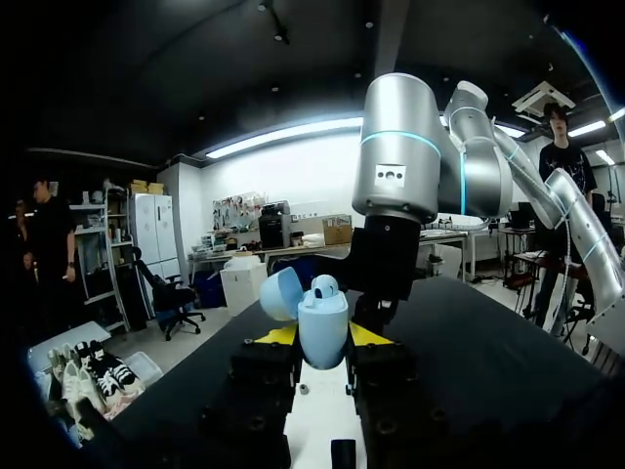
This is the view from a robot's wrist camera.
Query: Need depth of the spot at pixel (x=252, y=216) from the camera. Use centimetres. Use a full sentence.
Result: The estimated depth of the spot at pixel (x=252, y=216) from the camera is 329.6 centimetres.
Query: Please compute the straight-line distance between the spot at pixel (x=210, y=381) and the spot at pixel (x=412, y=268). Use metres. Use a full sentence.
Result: The spot at pixel (x=412, y=268) lies at a distance from the spot at pixel (x=210, y=381) of about 0.343 metres.
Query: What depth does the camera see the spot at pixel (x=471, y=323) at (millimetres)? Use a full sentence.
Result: The camera sees the spot at pixel (x=471, y=323) at a depth of 323 millimetres.
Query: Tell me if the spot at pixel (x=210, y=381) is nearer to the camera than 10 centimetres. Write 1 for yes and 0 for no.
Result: 0
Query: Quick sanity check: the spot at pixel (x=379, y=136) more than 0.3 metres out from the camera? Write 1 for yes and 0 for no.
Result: 0
